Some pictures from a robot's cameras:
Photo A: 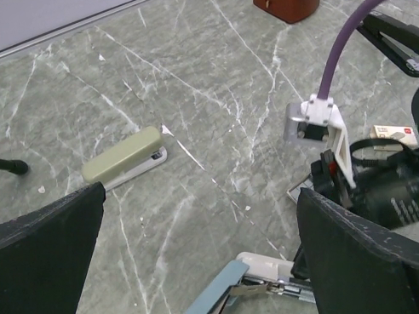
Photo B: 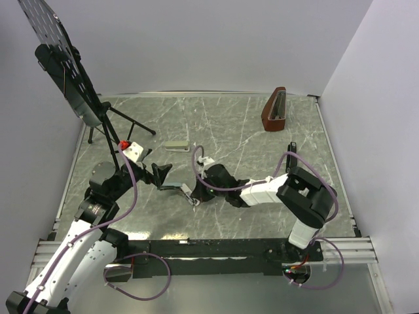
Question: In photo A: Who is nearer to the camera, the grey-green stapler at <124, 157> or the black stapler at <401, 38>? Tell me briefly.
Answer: The grey-green stapler sits closer.

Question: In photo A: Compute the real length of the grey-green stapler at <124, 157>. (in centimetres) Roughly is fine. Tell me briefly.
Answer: 10 centimeters.

